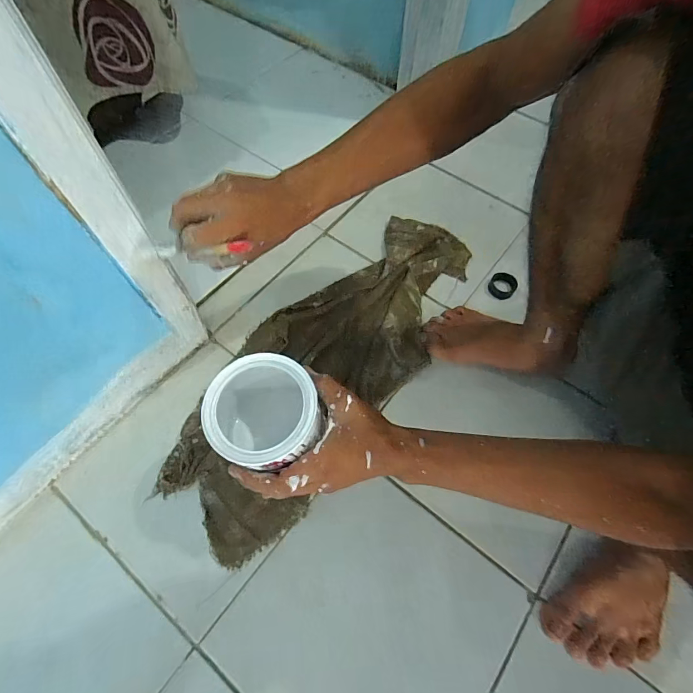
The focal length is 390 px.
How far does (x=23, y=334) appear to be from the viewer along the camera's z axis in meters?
0.416

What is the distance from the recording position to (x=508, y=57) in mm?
373

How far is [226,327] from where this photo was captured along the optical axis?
677 mm

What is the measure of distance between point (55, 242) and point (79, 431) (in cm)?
29.6

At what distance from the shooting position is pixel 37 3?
0.627 metres

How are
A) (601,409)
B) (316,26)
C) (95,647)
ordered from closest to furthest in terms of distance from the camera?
(95,647), (601,409), (316,26)

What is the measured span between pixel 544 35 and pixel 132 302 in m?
0.517

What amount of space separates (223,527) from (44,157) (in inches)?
17.92

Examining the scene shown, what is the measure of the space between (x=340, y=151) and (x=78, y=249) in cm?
28.9

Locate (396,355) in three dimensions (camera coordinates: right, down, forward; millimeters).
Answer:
(81, 14, 643)

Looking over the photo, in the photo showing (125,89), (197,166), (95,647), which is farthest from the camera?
(197,166)

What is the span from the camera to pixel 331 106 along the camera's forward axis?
0.948m

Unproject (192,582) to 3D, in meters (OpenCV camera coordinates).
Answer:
(-0.197, 0.303, 0.505)

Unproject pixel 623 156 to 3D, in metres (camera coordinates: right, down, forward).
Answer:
(0.200, -0.137, 0.284)

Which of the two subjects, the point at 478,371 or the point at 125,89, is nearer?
the point at 478,371

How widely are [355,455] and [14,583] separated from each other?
1.614 ft

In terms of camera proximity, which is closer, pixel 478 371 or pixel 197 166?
pixel 478 371

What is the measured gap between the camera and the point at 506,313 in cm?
69.4

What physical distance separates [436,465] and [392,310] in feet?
1.142

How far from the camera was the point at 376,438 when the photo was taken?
38.2 cm

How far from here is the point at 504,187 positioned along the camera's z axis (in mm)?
857

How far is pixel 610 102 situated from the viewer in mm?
263

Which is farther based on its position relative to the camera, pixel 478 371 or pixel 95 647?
pixel 478 371
